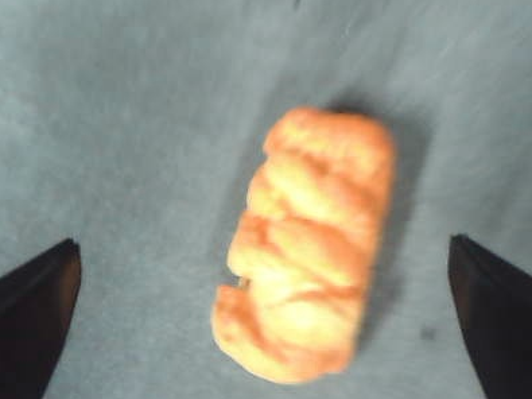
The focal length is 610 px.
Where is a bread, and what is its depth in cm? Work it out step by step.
Location: (305, 241)
Edge pixels: (272, 381), (334, 113)
Apparent size = √((334 − 272)² + (381 − 113)²) = 275 px
Actual size ≈ 10.7 cm
Depth = focal length × actual size ÷ apparent size = 610 × 10.7 ÷ 275 = 23.7 cm
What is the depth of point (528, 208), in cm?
25.0
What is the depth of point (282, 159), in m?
0.252
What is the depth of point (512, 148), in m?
0.258
